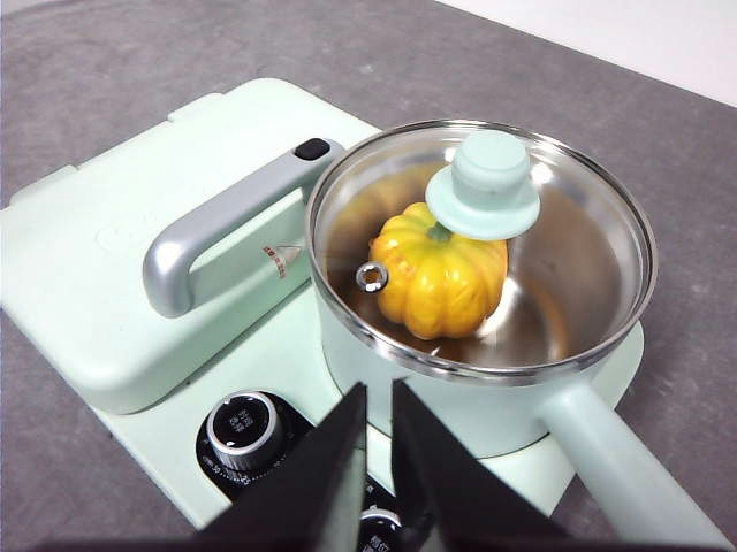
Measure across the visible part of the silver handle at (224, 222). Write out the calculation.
Physical size ≈ 12.6 cm
Opposite edges: (148, 297), (311, 139)
Size in the image = √((311 - 148)² + (297 - 139)²) = 227 px
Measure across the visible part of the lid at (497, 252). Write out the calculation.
Physical size ≈ 15.3 cm
Opposite edges: (307, 237), (654, 265)
Size in the image = √((654 - 307)² + (265 - 237)²) = 348 px
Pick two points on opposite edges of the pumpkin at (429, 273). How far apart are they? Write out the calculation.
Physical size ≈ 7.9 cm
Opposite edges: (369, 245), (496, 305)
Size in the image = √((496 - 369)² + (305 - 245)²) = 140 px
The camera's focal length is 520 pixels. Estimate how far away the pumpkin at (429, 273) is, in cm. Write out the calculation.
Depth = focal length · physical size / size in the image = 520 · 7.9 / 140 = 29.3 cm
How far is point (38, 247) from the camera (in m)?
0.30
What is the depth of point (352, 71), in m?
0.61
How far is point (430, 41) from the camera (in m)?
0.65
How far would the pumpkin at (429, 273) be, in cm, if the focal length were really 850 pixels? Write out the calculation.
Depth = focal length · physical size / size in the image = 850 · 7.9 / 140 = 48.0 cm
